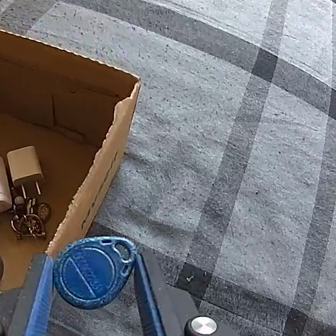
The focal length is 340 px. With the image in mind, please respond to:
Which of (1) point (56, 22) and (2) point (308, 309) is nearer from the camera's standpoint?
(2) point (308, 309)

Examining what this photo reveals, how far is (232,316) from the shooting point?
27.9 cm

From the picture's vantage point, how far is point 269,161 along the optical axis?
1.156ft

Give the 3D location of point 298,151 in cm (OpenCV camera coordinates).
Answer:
(15.2, -1.9, 36.8)

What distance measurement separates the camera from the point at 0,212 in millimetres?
267

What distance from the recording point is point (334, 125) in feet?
1.309

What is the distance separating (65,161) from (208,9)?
30.0 centimetres

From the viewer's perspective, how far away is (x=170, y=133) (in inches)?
13.37

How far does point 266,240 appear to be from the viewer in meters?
0.316

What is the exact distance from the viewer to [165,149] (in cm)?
33.1

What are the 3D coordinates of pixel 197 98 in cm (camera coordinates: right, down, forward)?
(3.5, -7.7, 36.8)

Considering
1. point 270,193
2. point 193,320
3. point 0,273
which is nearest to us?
point 193,320

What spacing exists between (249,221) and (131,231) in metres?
0.116

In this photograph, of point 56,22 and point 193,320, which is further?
point 56,22

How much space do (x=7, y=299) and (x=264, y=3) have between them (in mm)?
531

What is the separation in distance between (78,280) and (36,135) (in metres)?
0.233

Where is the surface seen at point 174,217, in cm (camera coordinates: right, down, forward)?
(0.7, 4.5, 30.6)

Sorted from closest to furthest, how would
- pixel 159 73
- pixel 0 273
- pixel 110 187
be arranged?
pixel 0 273 < pixel 110 187 < pixel 159 73

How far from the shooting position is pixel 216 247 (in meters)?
0.300

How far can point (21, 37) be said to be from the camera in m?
0.223

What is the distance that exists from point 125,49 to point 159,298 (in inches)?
13.36

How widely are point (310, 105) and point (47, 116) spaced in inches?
12.50
